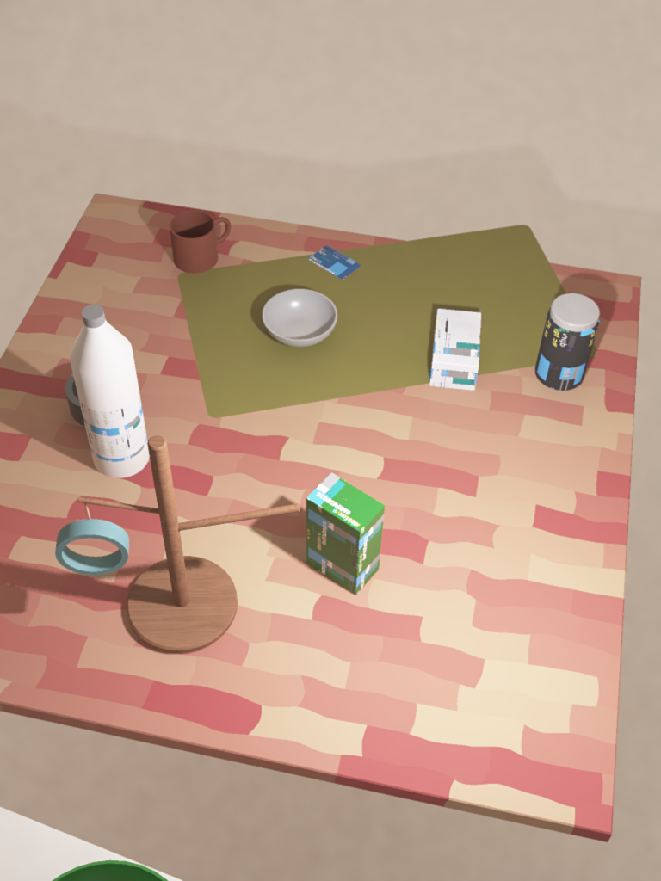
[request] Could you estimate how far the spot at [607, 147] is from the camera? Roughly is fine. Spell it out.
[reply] three hundred eighty-two centimetres
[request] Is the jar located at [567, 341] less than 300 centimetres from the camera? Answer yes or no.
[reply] yes
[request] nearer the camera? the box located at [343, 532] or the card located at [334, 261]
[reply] the box
